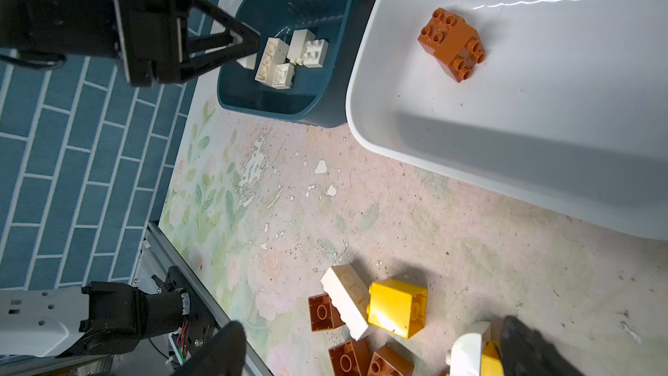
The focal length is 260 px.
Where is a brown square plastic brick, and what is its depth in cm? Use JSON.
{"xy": [350, 354], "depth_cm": 24.3}
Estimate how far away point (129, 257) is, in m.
0.649
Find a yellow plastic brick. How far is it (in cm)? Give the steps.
Pixel: (396, 309)
Opposite edges: (370, 300), (424, 316)
Span in pixels = sqrt((424 - 370)^2 + (316 - 300)^2) = 56 px
Real span ≈ 4.7 cm
Distance from the camera = focal length * real span / span in pixels = 260 * 4.7 / 56 = 21.8 cm
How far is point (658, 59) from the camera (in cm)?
16.7
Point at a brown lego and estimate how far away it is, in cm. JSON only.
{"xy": [448, 38], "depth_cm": 21.7}
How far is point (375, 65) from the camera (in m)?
0.244
